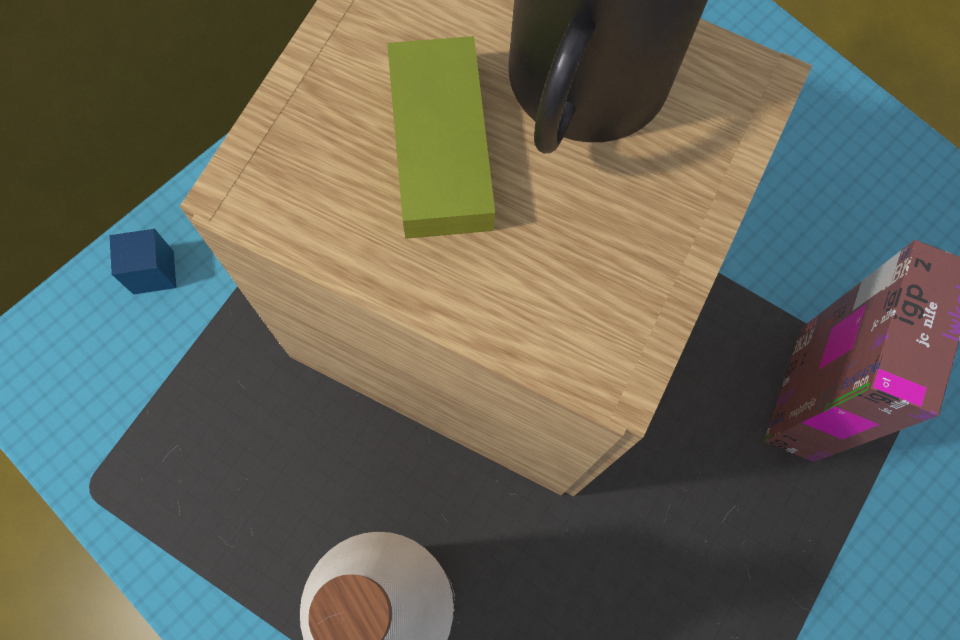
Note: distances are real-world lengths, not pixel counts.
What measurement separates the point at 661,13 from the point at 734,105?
0.390 feet

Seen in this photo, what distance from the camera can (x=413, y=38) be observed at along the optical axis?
455 mm

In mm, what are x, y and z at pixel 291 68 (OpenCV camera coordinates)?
(-95, -127, 448)

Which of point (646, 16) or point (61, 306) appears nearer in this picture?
point (646, 16)

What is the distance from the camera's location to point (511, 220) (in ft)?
1.400

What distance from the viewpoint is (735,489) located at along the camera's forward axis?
2.123 feet

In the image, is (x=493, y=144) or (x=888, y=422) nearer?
(x=493, y=144)

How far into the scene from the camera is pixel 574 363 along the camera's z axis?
40.7cm

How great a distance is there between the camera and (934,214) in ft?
2.348

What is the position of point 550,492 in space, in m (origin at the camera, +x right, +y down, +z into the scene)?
(0.051, 0.125, 0.644)

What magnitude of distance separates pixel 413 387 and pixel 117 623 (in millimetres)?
1115

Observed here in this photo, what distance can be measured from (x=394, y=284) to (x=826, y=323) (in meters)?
0.350

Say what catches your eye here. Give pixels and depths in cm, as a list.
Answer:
- box (873, 357): 50.1 cm
- mug (608, 68): 37.8 cm

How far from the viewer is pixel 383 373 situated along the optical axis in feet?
1.784

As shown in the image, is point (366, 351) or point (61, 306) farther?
point (61, 306)

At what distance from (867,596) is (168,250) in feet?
1.875

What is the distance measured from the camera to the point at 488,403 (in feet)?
1.557

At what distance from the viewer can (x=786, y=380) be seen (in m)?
0.664
